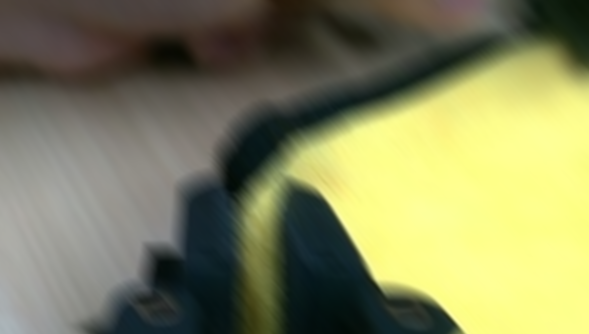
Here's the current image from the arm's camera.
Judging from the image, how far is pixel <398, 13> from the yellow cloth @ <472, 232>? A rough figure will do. 0.07 meters
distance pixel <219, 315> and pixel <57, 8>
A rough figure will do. 0.11 meters
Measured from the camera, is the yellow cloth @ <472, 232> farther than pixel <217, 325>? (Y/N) Y
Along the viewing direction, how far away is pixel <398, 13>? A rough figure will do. 0.17 meters
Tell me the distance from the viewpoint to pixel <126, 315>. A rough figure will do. 0.06 meters
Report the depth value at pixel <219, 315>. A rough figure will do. 0.08 meters
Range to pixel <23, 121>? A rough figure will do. 0.15 meters
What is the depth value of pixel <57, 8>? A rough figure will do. 0.14 meters
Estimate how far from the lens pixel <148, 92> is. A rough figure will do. 0.17 meters
